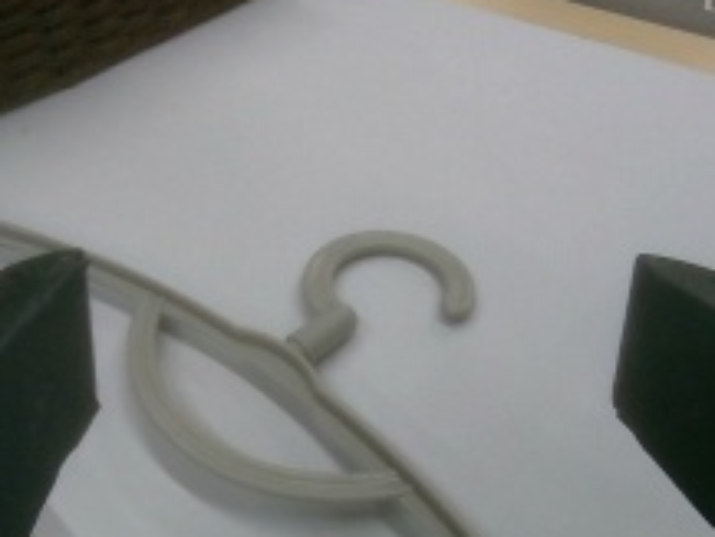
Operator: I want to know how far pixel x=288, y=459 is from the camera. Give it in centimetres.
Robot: 22.5
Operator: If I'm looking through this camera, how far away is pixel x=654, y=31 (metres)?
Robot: 0.495
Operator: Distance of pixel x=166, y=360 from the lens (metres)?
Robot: 0.253
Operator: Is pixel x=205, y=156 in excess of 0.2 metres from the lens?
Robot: yep
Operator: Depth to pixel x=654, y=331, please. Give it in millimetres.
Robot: 98
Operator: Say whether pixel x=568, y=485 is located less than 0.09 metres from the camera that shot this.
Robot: nope
